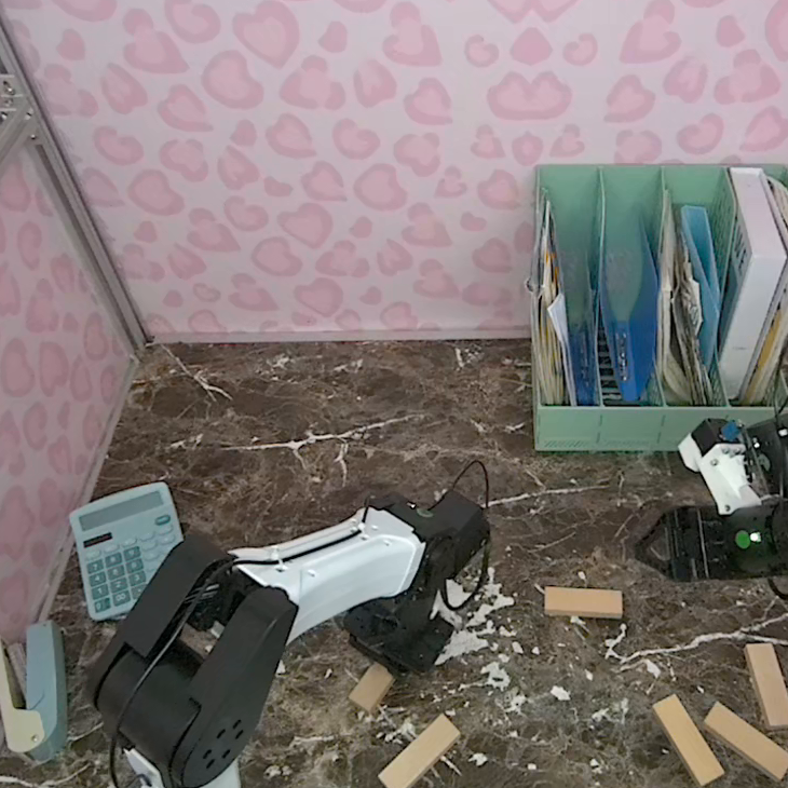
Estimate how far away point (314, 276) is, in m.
1.191
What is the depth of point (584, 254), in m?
0.998
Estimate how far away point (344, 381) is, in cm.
118.8
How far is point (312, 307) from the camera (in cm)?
123.9
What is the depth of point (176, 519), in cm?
101.4
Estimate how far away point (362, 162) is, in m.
1.057
